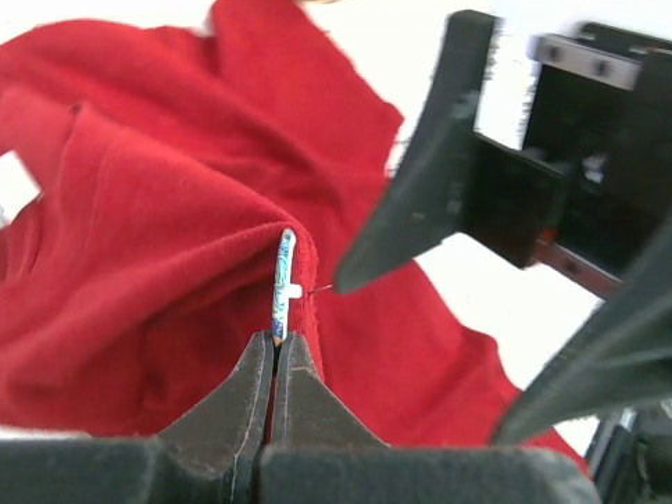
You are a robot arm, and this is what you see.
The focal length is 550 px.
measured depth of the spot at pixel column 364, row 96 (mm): 494
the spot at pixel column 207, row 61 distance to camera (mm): 402
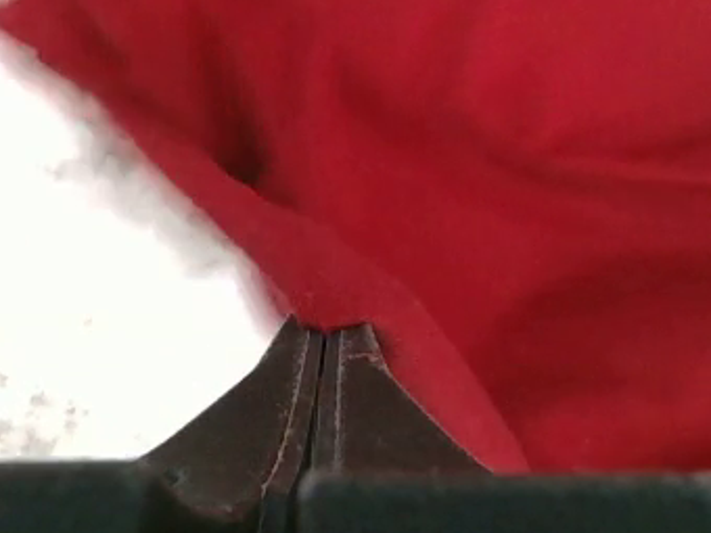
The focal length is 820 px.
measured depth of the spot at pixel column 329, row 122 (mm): 332
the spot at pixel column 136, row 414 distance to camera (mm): 357
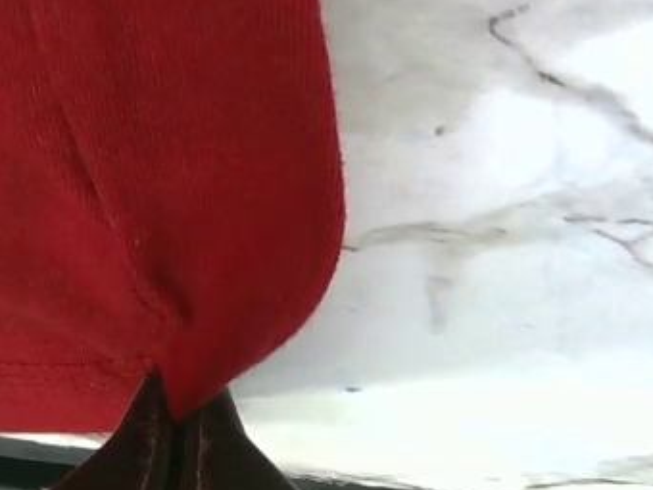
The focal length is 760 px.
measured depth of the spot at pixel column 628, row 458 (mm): 163
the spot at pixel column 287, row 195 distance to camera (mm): 103
